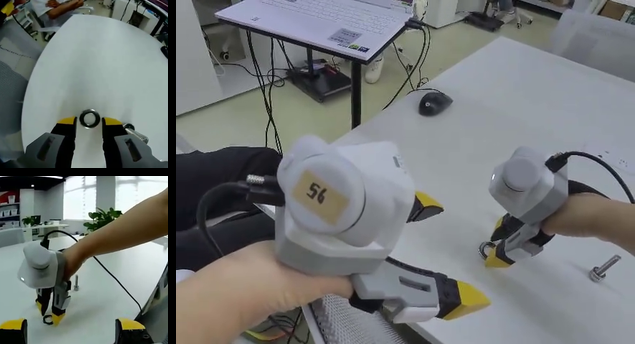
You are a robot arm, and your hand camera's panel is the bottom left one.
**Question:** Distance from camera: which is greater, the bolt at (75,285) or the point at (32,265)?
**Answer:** That would be the bolt at (75,285).

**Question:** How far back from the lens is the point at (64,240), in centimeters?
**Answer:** 124.3 centimeters, roughly.

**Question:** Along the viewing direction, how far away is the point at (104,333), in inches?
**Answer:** About 9.7 inches.

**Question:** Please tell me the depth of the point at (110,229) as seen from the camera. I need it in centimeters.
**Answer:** 22.9 centimeters, roughly.

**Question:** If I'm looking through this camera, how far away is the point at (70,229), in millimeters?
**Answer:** It's about 4414 millimeters away.

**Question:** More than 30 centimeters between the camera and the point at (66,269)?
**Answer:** no

